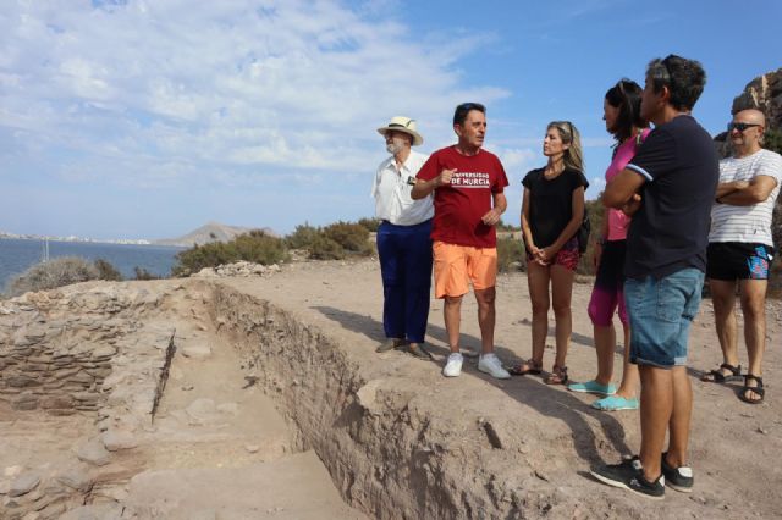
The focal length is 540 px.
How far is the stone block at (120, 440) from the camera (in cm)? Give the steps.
Opposite edges: (101, 440), (139, 440)
Real size ≈ 37.0 cm
Size in pixels = 139 − 101 = 38 px
Distance = focal length × real size / size in pixels = 540 × 37.0 / 38 = 525.8 cm
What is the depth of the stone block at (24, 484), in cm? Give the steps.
Opposite edges: (8, 491), (40, 479)
Real size ≈ 30.3 cm
Size in pixels = √((40 − 8)² + (491 − 479)²) = 34 px
Distance = focal length × real size / size in pixels = 540 × 30.3 / 34 = 481.2 cm
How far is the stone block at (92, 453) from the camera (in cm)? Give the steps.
Opposite edges: (77, 455), (111, 455)
Real size ≈ 33.1 cm
Size in pixels = 111 − 77 = 34 px
Distance = focal length × real size / size in pixels = 540 × 33.1 / 34 = 525.7 cm
